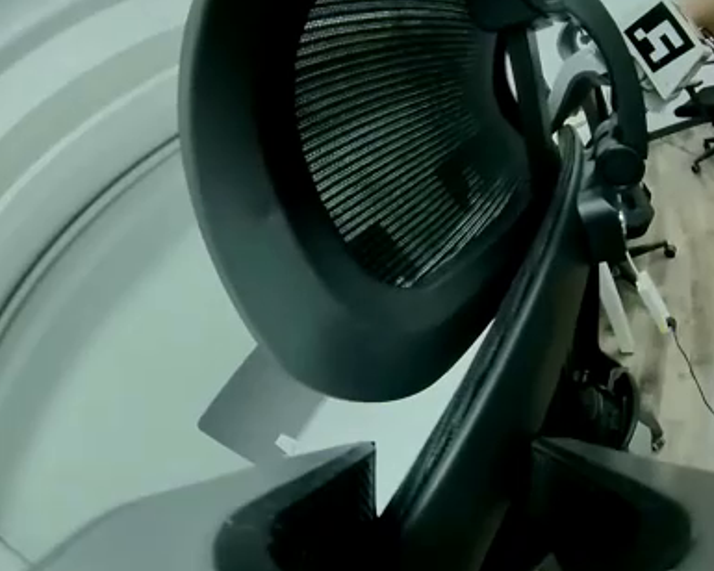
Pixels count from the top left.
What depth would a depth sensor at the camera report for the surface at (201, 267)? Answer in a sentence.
By my estimate, the surface at (201, 267) is 100.1 centimetres from the camera.
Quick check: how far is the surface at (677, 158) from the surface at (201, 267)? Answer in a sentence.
The 3D distance between the surface at (677, 158) and the surface at (201, 267) comes to 304.5 centimetres.
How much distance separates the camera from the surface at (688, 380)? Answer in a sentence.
Seen from the camera, the surface at (688, 380) lies at a depth of 48.5 centimetres.
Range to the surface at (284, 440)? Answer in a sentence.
Seen from the camera, the surface at (284, 440) lies at a depth of 71.8 centimetres.
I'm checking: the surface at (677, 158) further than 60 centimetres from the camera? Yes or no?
Yes
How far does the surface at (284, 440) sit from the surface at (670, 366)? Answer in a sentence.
Measured point to point, the surface at (670, 366) and the surface at (284, 440) are 132.3 centimetres apart.
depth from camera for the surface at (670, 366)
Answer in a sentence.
In this image, the depth of the surface at (670, 366) is roughly 57.3 centimetres.
